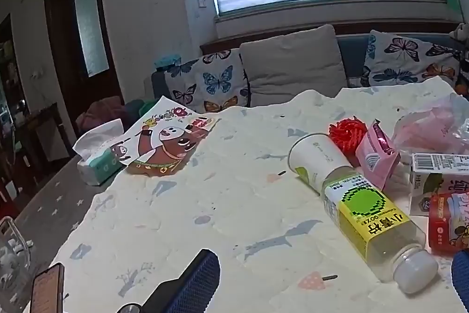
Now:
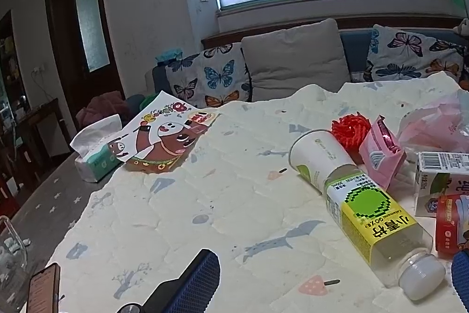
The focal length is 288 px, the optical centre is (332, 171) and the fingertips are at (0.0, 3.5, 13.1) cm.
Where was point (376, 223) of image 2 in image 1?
[371, 221]
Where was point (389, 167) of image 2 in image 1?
[384, 168]
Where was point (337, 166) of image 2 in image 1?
[334, 167]
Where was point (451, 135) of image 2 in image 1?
[444, 137]
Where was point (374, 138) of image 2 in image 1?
[370, 141]
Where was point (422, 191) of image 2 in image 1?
[415, 191]
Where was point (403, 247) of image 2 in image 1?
[397, 243]
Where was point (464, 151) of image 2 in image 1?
[456, 152]
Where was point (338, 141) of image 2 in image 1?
[335, 144]
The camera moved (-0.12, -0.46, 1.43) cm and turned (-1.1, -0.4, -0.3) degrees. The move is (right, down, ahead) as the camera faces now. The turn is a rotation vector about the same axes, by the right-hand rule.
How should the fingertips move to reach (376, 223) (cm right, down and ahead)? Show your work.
Match in image 1: (371, 221)
Lens distortion: small
Without the rotation = (371, 221) rotated by (1.1, 0.4, 0.3) degrees = (373, 216)
Parallax in y = 216 - 223 = -7 px, too small to triangulate
Depth by eye ≈ 25.7 cm
Right of the camera ≈ 4.0 cm
Down from the camera ≈ 4.8 cm
Offset = (right, down, depth) - fingertips = (4.0, 4.8, 25.7) - (0.0, 3.5, 13.1) = (4.0, 1.3, 12.6) cm
Between the fingers? no
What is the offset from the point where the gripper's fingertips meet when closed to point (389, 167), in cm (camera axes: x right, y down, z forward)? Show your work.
Match in image 1: (384, 168)
Lens distortion: small
Without the rotation = (384, 168) rotated by (1.1, 0.4, 0.3) degrees = (386, 163)
Parallax in y = 163 - 167 = -4 px, too small to triangulate
Depth by eye ≈ 32.0 cm
Right of the camera ≈ 6.5 cm
Down from the camera ≈ -0.5 cm
Offset = (right, down, depth) - fingertips = (6.5, -0.5, 32.0) - (0.0, 3.5, 13.1) = (6.5, -4.0, 18.9) cm
Between the fingers? no
